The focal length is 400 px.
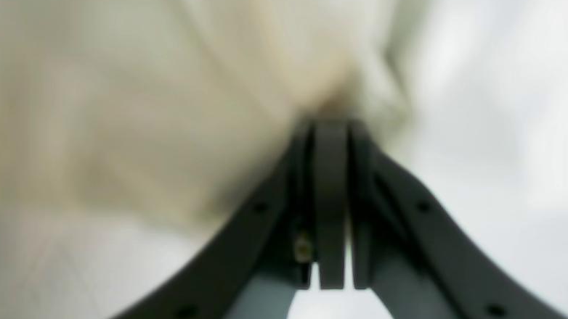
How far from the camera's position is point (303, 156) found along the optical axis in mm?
102

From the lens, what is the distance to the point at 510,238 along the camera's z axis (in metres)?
0.113

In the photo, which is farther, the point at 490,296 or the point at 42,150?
the point at 42,150

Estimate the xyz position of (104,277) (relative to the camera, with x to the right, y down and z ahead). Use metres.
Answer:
(-0.059, 0.040, 0.142)

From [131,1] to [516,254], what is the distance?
0.482ft

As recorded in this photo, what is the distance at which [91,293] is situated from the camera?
14.3cm

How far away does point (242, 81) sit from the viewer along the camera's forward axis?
13.2cm

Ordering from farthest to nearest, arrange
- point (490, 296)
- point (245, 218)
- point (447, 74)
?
point (447, 74) > point (245, 218) > point (490, 296)

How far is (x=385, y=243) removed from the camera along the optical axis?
84 millimetres

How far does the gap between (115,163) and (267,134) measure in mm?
52

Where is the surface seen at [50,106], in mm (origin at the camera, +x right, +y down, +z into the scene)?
(-77, -18, 146)

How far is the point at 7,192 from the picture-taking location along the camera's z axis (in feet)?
0.490

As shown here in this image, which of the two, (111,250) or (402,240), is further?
(111,250)

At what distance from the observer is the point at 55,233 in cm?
14.6

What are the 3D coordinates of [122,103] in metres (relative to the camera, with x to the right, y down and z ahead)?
(-0.052, -0.018, 0.141)

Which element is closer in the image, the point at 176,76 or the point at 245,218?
the point at 245,218

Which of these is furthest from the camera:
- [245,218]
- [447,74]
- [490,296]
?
[447,74]

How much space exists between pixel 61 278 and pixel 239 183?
0.070 metres

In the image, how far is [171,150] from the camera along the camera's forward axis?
137 mm

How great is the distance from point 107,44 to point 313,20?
69 mm

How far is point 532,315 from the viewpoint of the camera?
0.052 m

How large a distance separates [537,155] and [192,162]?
0.358ft

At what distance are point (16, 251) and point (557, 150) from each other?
0.181m
